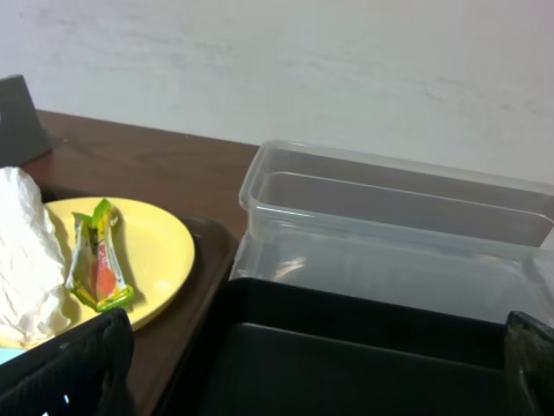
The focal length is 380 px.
Tell me which way, left or right, the TCP should go for the plate at <151, 238>.
Answer: left
If the gripper were to line up with the napkin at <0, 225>, would it shift left or right?
Answer: left
How far forward must the end effector still travel before its fingertips draw level with the napkin? [cm]
Answer: 20.6
